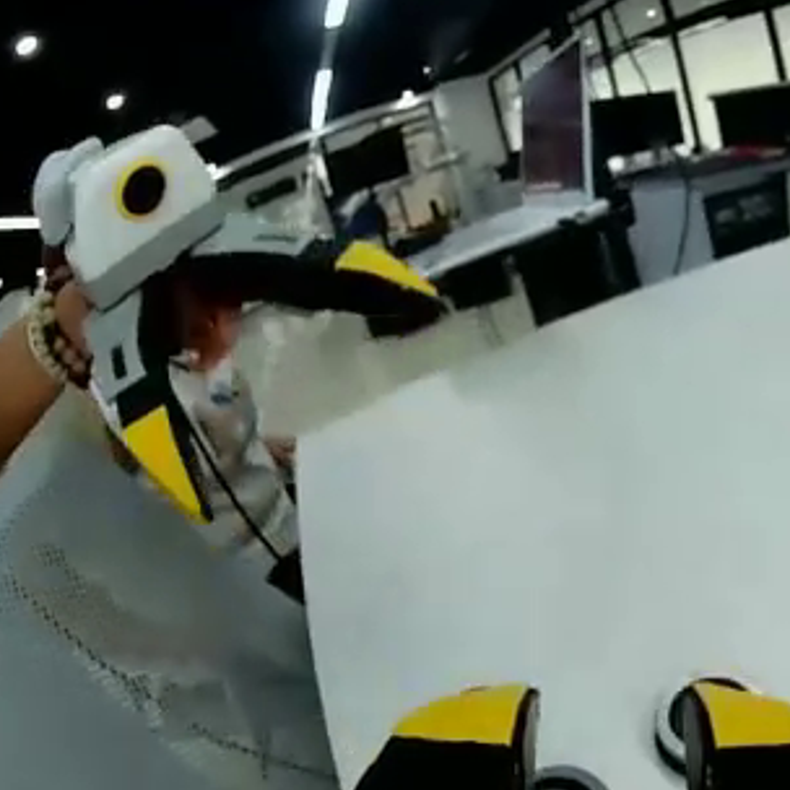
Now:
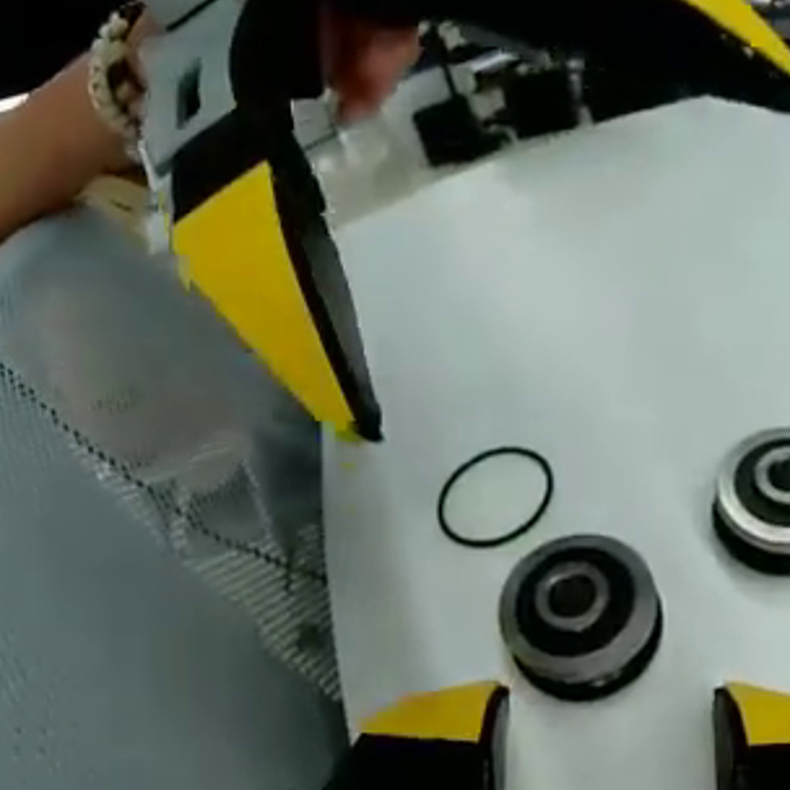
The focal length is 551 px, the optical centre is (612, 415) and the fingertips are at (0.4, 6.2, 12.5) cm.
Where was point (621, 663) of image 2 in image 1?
out of view
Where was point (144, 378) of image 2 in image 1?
[131, 589]
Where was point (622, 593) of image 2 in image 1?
out of view
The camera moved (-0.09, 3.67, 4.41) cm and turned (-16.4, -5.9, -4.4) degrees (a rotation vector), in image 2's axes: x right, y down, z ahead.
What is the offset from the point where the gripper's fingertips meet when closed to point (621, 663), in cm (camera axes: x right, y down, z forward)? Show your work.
Same point in image 1: out of view, so can't triangulate
Estimated depth ≈ 12.2 cm
Right of the camera ≈ 0.2 cm
Down from the camera ≈ 5.9 cm
Offset = (right, down, depth) − fingertips = (0.2, 5.9, 12.2) − (0.4, 6.2, 12.5) = (-0.2, -0.3, -0.3) cm
Between the fingers? yes
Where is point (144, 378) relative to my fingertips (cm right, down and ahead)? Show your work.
Same point in image 1: (131, 589)
Lens distortion: too large to triangulate
Estimated depth ≈ 19.4 cm
Right of the camera ≈ -22.6 cm
Down from the camera ≈ -1.8 cm
Offset = (right, down, depth) − fingertips = (-22.6, -1.8, 19.4) − (0.4, 6.2, 12.5) = (-23.0, -8.0, 6.9) cm
Between the fingers? no
